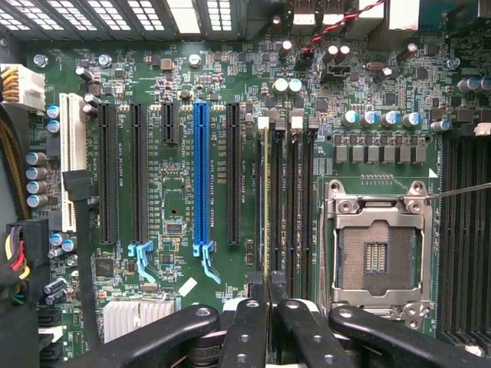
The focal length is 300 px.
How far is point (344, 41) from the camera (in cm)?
19.7
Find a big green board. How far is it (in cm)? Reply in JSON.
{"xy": [176, 77], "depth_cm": 19.7}
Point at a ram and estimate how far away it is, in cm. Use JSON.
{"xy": [266, 199], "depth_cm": 19.2}
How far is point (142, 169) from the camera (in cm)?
19.6
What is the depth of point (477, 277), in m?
0.203
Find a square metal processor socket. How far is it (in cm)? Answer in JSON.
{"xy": [376, 245], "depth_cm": 20.0}
